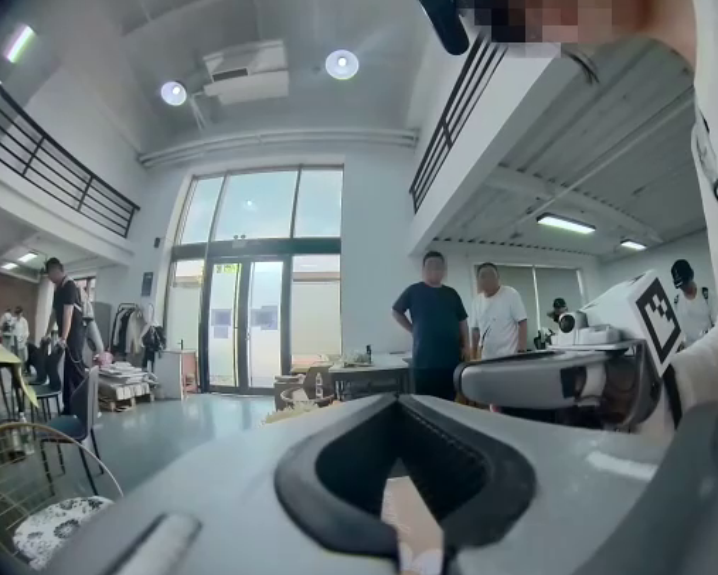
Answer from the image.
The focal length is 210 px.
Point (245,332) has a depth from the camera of 349 cm.
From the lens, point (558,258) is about 341 cm away.
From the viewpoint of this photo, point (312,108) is 332 cm away.
